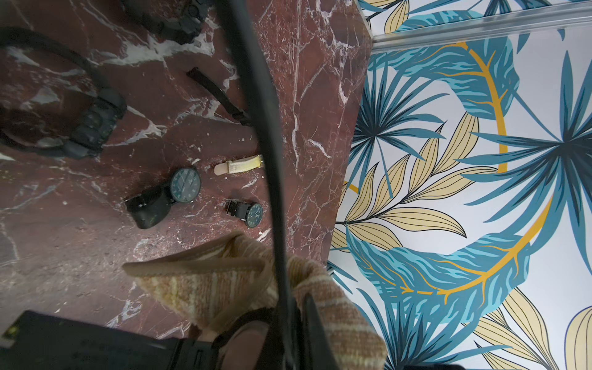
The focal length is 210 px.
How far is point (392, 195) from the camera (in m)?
0.65
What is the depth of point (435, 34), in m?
0.58
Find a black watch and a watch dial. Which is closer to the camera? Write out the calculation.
Black watch: at (249, 212), depth ≈ 33.6 cm
Watch dial: at (186, 182), depth ≈ 24.4 cm
Comparison: 24.4 < 33.6
Closer to the camera: watch dial
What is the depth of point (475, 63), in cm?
54.6
